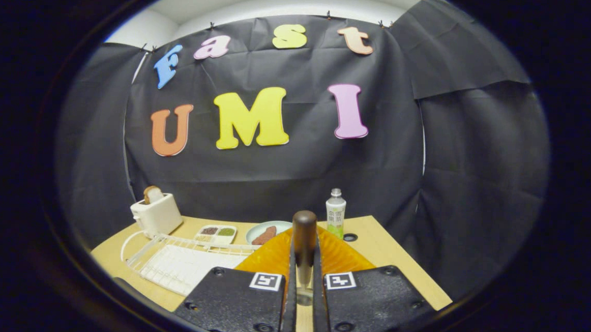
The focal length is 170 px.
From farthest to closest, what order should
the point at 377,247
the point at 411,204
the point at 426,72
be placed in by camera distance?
the point at 411,204, the point at 426,72, the point at 377,247

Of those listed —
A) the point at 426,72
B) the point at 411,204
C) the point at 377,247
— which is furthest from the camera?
the point at 411,204

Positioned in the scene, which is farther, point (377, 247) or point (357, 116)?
point (357, 116)

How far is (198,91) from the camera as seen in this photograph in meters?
0.659

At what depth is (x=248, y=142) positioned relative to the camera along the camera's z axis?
2.358ft

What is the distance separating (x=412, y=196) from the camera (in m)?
0.731

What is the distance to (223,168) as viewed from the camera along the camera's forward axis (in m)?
0.727

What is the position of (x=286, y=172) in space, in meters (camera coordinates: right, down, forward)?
(-0.038, 0.033, 0.732)

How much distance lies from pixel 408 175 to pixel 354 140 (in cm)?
36.8

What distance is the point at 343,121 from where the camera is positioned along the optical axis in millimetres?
700

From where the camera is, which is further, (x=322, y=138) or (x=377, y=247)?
(x=322, y=138)

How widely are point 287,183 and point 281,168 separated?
0.274 feet

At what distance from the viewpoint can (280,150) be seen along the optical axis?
2.382ft

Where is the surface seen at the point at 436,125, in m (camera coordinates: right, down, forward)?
(0.684, -0.222, 0.568)

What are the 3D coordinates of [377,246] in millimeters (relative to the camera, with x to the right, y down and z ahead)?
(254, 298, 421)

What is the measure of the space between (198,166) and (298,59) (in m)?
0.779

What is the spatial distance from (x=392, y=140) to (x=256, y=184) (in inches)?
27.25

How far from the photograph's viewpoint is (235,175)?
2.402 ft

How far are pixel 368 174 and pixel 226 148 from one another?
0.675 metres

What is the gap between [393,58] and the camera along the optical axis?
64.3 centimetres

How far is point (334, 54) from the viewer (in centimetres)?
66.0

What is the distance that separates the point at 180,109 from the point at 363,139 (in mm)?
936
